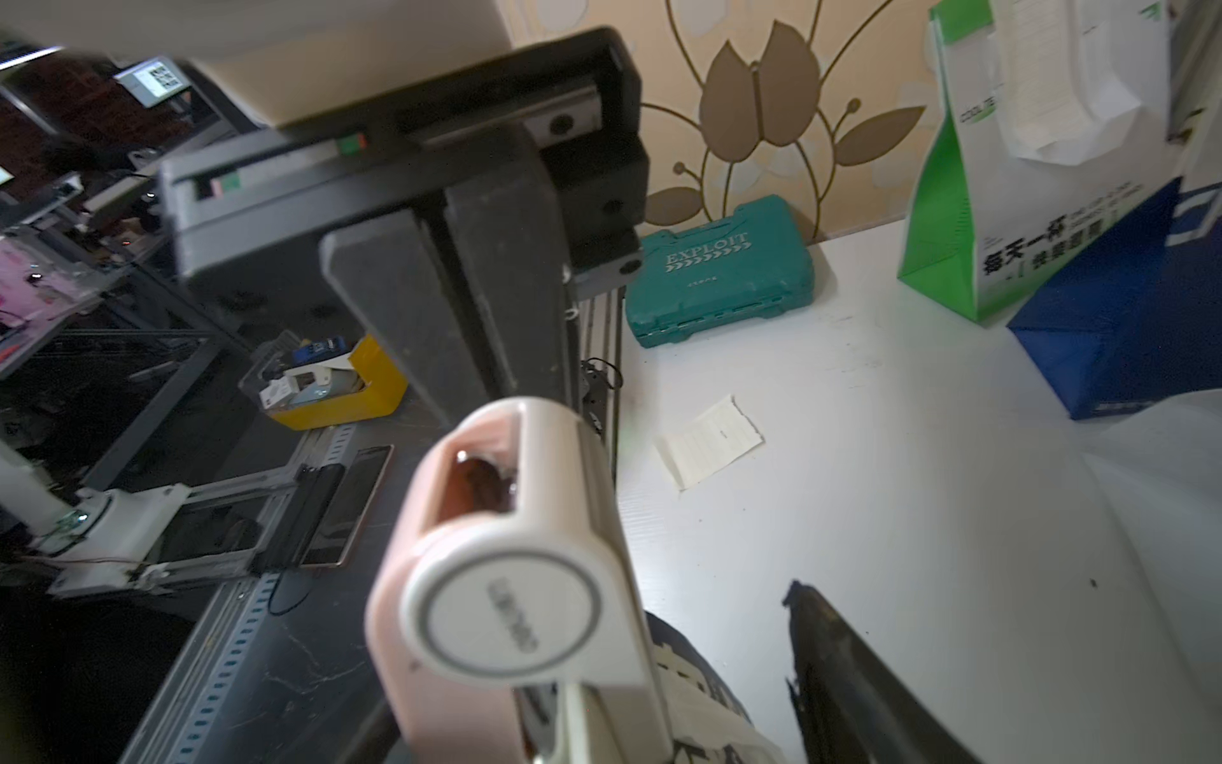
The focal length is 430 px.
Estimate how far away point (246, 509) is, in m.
0.693
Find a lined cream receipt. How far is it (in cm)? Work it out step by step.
Pixel: (694, 452)
Opposite edges: (666, 467), (746, 418)
Size in pixels = sqrt((746 - 666)^2 + (467 - 418)^2) = 94 px
Actual size: about 10.3 cm
Distance = focal length * actual size / size in pixels = 430 * 10.3 / 94 = 47.1 cm
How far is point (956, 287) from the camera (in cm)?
46.1
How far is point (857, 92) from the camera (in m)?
0.531
